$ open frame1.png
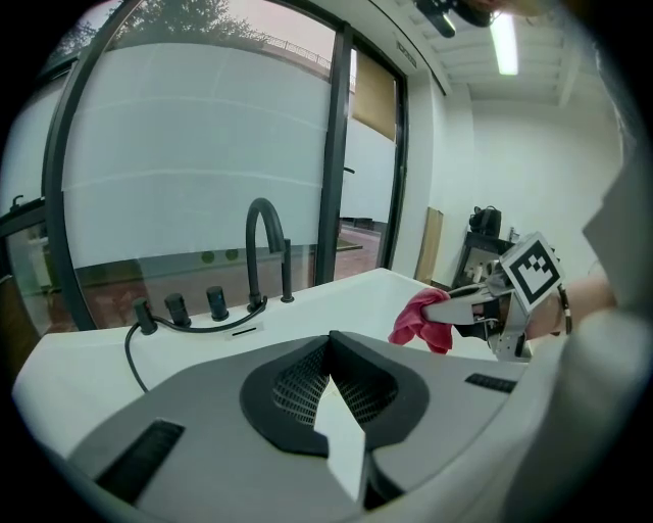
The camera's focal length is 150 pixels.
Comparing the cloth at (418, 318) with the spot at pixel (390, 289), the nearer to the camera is the cloth at (418, 318).
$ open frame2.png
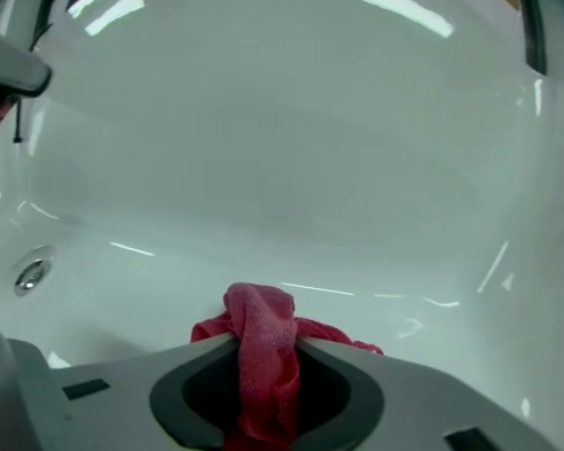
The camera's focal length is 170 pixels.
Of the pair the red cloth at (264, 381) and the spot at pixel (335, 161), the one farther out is the spot at pixel (335, 161).
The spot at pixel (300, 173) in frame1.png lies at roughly 85.8 centimetres from the camera.
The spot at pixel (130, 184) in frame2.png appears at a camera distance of 15.8 centimetres.
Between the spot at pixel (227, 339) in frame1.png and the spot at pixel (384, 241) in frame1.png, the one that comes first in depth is the spot at pixel (227, 339) in frame1.png.
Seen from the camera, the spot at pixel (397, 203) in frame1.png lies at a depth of 148.6 centimetres.
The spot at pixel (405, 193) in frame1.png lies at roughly 145.2 centimetres from the camera.
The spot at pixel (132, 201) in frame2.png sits 16.2 centimetres from the camera.
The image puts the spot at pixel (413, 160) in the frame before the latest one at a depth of 130.8 centimetres.
